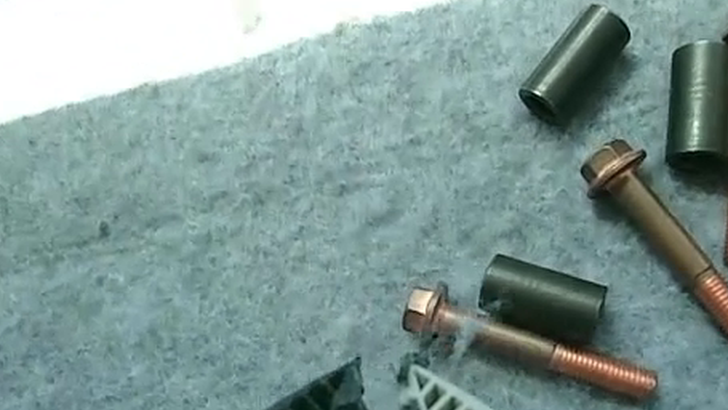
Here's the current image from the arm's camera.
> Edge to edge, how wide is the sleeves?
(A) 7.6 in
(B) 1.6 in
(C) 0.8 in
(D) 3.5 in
C
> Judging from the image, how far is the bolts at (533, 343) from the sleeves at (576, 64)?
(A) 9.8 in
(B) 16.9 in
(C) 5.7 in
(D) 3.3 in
D
